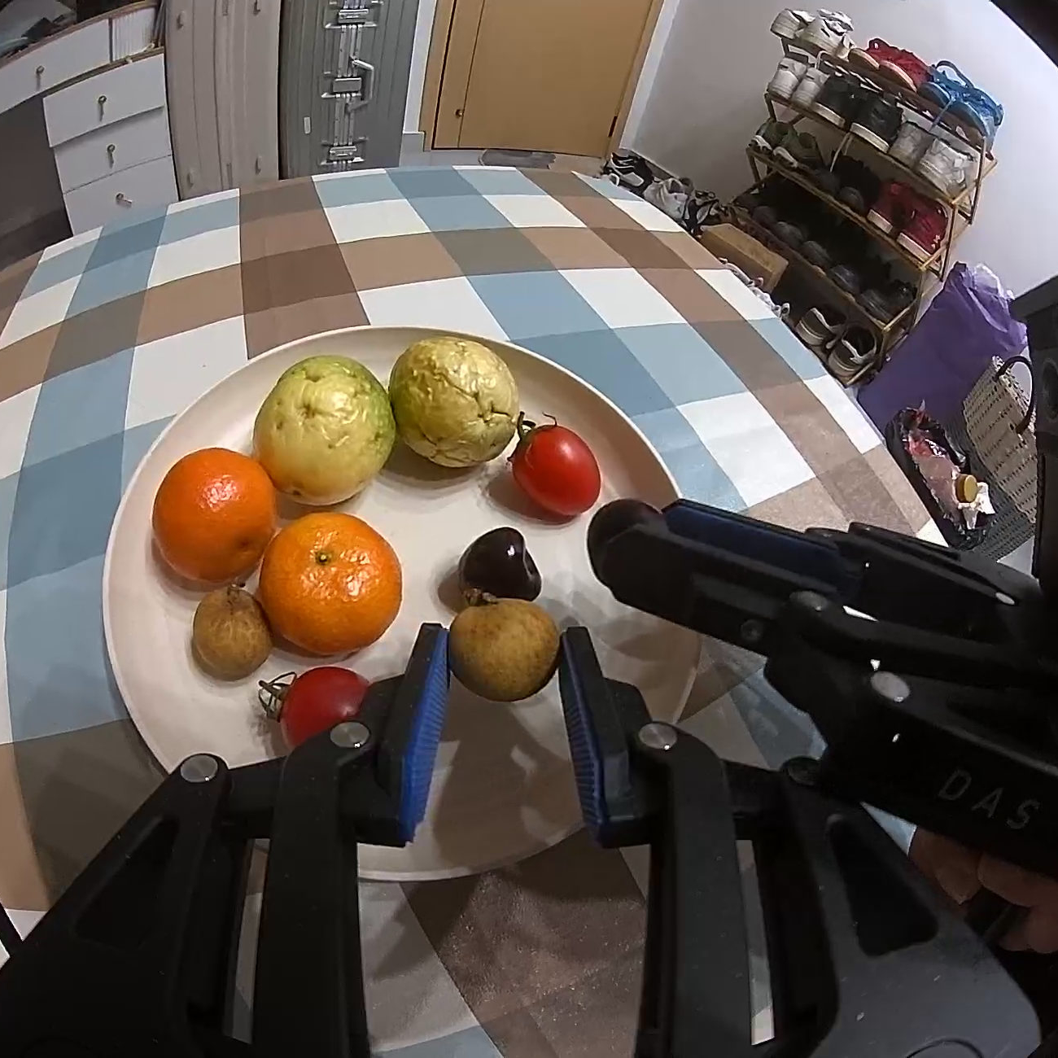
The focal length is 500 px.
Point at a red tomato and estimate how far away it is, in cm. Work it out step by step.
Pixel: (554, 465)
Opposite edges: (512, 455), (600, 481)
Apparent size = √((600 − 512)² + (481 − 455)²) = 92 px
True size ≈ 3.7 cm
Distance = focal length × true size ÷ apparent size = 500 × 3.7 ÷ 92 = 20.1 cm
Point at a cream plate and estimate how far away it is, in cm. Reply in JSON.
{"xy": [504, 798], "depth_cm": 14.5}
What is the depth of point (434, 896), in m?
0.128
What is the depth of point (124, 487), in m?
0.186
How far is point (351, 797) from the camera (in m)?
0.067
